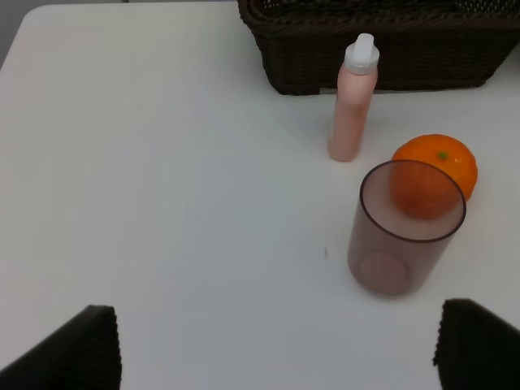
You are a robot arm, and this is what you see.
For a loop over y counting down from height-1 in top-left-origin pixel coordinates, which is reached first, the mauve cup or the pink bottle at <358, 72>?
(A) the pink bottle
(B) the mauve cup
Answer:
B
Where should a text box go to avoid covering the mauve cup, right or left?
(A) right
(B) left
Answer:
B
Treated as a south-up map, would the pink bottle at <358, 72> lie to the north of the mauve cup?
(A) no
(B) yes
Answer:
A
